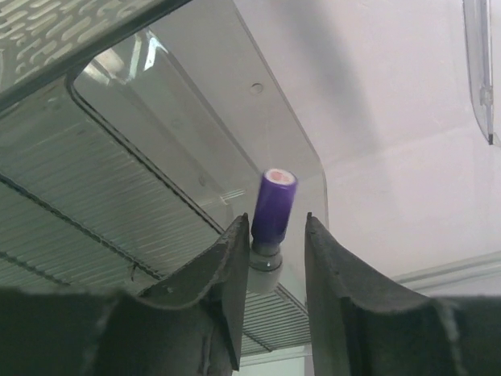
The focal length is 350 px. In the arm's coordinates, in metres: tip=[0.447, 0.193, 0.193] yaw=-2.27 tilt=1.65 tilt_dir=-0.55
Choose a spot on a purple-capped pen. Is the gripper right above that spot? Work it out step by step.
Purple-capped pen: pixel (278, 180)
Spot straight below the gripper: (150, 266)
Error right in the picture ≈ -0.021 m (measured parallel to the ground, though from here the point appears right of the landing spot)
Error up in the picture ≈ -0.001 m
Picture right, in the arm's axes = (cos(yaw), sin(yaw)) = (cos(-2.27), sin(-2.27)) = (-0.644, -0.765)
Picture up, in the arm's axes = (-sin(yaw), cos(yaw)) = (0.765, -0.644)
Move = error right × picture right + error up × picture up = -0.021 × (-0.644, -0.765) + (-0.001) × (0.765, -0.644) = (0.013, 0.017) m
New position = tip + move = (0.447, 0.193) + (0.013, 0.017) = (0.460, 0.210) m
Distance to move = √(0.013² + 0.017²) = 0.021 m
Lined up (within 0.02 m)? 0.021 ≥ 0.02, so no
